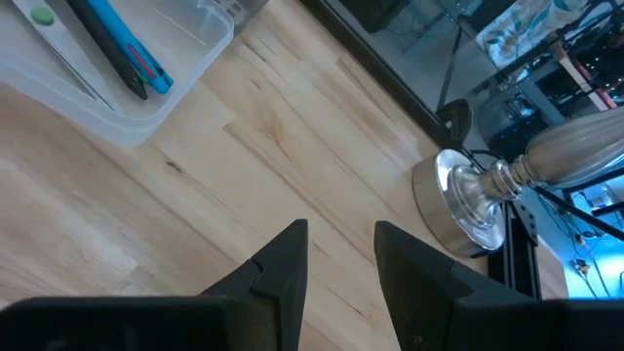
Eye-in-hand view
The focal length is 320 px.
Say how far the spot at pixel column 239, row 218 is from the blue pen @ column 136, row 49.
About 13.1 cm.
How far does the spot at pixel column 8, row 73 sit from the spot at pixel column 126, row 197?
About 8.0 cm.
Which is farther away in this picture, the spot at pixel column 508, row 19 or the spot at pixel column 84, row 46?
The spot at pixel column 508, row 19.
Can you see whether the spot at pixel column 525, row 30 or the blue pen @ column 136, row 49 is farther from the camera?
The spot at pixel column 525, row 30.
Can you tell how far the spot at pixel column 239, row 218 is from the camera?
About 21.7 cm.
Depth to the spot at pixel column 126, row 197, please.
About 18.1 cm.
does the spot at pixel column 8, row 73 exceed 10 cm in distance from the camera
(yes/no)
Yes.
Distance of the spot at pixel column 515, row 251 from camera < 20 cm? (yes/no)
No.
